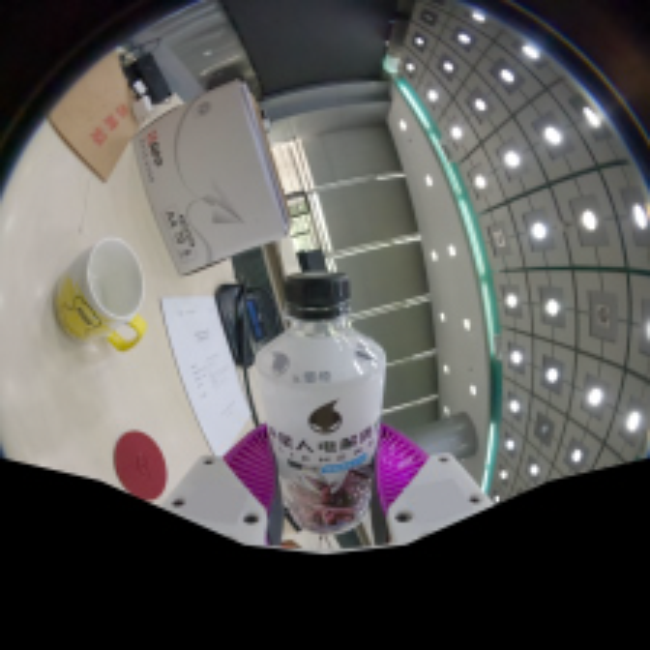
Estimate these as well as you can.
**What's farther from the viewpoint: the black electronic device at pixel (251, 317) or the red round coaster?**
The black electronic device.

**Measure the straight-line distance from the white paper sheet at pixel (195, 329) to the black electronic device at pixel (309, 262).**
416.8 centimeters.

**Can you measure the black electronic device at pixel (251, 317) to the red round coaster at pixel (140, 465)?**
47.9 centimeters.

